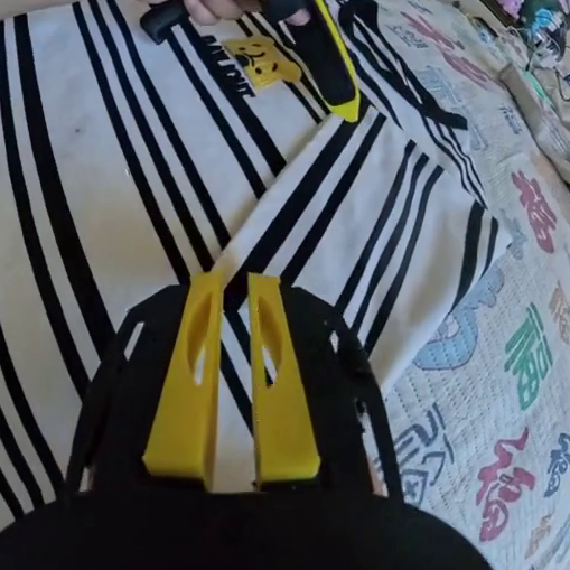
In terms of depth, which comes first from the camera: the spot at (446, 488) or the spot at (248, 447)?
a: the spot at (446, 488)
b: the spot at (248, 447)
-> b
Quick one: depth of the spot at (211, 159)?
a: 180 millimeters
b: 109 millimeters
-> a
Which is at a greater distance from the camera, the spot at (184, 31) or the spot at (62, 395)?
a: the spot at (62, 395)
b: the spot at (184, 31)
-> b
